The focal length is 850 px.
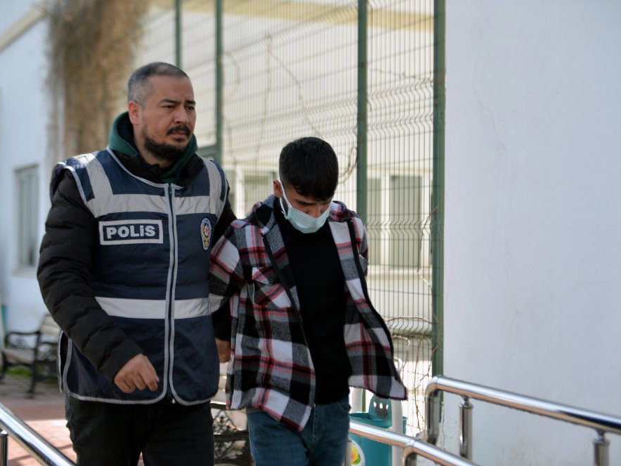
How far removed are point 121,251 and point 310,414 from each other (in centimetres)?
72

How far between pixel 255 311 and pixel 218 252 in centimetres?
23

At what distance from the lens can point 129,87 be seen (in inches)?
104

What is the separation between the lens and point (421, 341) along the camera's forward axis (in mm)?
5102

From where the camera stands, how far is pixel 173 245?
2.49 m

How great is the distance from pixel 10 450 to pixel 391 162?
3.33 metres

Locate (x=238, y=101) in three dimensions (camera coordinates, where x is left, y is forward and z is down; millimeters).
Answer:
(640, 7552, -1162)

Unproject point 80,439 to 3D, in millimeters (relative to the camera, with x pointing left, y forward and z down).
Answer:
(671, 2479, 602)

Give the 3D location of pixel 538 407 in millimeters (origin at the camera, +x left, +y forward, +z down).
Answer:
(-717, 2691, 548)

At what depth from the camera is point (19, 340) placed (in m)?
9.77

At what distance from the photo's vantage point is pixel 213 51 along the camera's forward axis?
798 centimetres

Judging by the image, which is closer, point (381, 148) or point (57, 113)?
point (381, 148)

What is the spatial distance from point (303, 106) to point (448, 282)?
2.21m

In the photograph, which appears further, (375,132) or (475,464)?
(375,132)

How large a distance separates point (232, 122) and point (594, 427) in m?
5.57

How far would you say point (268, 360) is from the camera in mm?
2440

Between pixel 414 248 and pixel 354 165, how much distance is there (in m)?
0.83

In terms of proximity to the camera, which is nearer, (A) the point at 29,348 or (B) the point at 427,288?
(B) the point at 427,288

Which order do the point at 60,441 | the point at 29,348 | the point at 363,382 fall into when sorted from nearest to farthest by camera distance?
the point at 363,382
the point at 60,441
the point at 29,348

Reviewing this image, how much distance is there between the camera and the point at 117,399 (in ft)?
7.88

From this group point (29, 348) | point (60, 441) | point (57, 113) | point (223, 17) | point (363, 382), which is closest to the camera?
point (363, 382)

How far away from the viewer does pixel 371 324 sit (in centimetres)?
249

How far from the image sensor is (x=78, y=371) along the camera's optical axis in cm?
244
